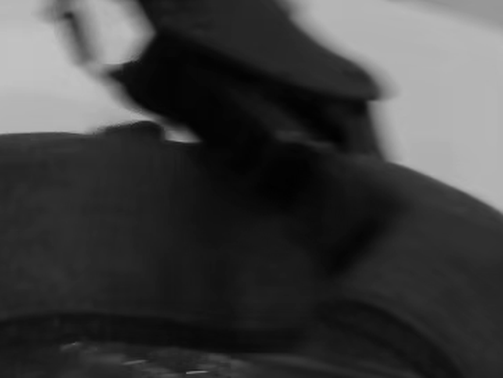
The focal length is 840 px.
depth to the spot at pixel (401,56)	62.0 centimetres
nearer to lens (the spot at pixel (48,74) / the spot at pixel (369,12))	The spot at pixel (48,74)
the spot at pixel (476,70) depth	63.5 centimetres
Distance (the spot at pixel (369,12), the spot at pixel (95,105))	23.3 centimetres
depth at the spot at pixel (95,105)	52.9 centimetres
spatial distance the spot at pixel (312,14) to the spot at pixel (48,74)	20.2 centimetres
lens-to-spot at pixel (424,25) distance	65.0 centimetres
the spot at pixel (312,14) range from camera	62.2 centimetres
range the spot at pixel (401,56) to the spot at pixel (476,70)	6.2 centimetres
